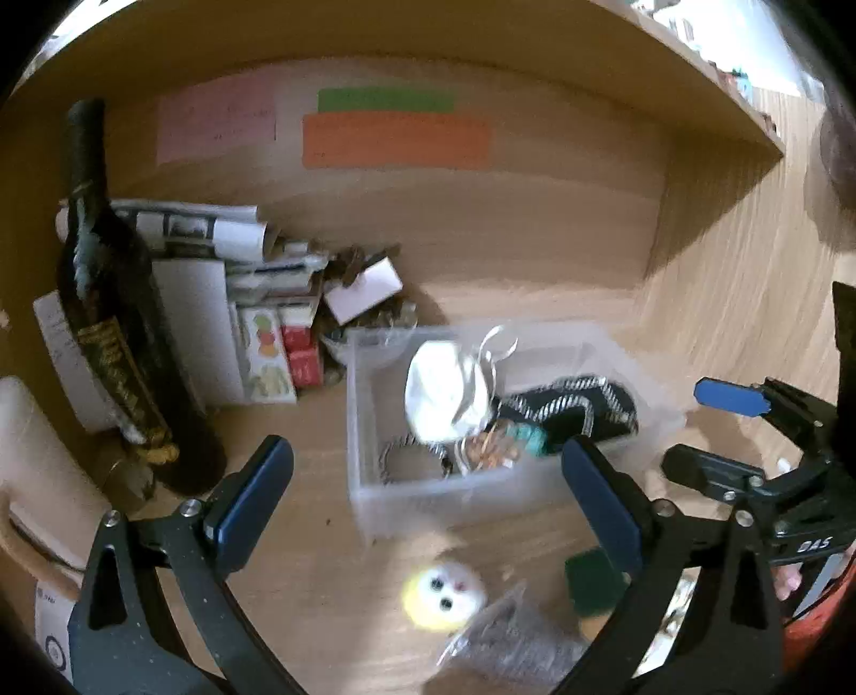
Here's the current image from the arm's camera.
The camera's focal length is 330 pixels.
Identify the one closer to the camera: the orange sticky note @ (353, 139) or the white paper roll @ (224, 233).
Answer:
the white paper roll
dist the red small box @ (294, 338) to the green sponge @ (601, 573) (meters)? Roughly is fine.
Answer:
0.31 metres
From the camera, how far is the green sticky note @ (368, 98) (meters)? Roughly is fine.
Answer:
0.26 metres
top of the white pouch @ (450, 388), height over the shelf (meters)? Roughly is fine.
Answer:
0.08 metres
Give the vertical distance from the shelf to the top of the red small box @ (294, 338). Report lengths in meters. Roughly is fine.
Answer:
0.08 metres
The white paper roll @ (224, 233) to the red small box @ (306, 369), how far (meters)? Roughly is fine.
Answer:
0.15 metres
